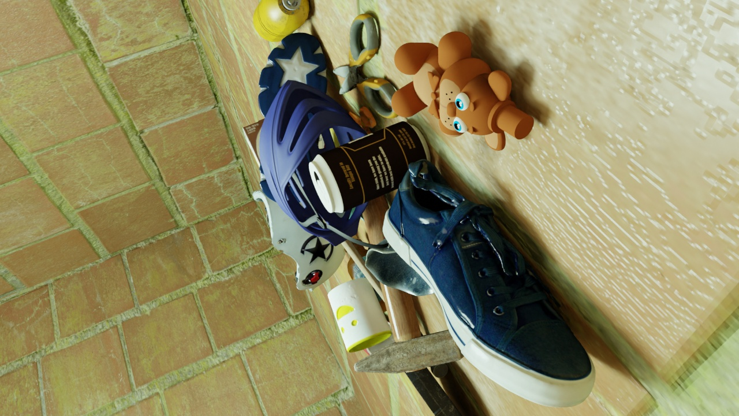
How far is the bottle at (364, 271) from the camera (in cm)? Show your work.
Opposite edges: (344, 241), (386, 303)
True size parallel to the image plane ~ 14.4 cm
Size in the image = sqrt((386 - 344)**2 + (303 - 241)**2) = 75 px
Focal length ~ 530 px
Distance from the camera = focal length * true size / size in the image = 530 * 14.4 / 75 = 101.8 cm
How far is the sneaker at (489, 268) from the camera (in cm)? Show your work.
Opposite edges: (410, 163), (572, 406)
True size parallel to the image plane ~ 27.3 cm
Size in the image = sqrt((572 - 410)**2 + (406 - 163)**2) = 292 px
Distance from the camera = focal length * true size / size in the image = 530 * 27.3 / 292 = 49.6 cm
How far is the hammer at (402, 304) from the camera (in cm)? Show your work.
Opposite edges: (369, 202), (448, 364)
True size parallel to the image plane ~ 26.9 cm
Size in the image = sqrt((448 - 369)**2 + (364 - 202)**2) = 180 px
Distance from the camera = focal length * true size / size in the image = 530 * 26.9 / 180 = 79.2 cm
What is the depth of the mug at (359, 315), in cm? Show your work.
Opposite edges: (347, 281), (371, 347)
True size parallel to the image plane ~ 12.2 cm
Size in the image = sqrt((371 - 347)**2 + (347 - 281)**2) = 70 px
Distance from the camera = focal length * true size / size in the image = 530 * 12.2 / 70 = 92.4 cm
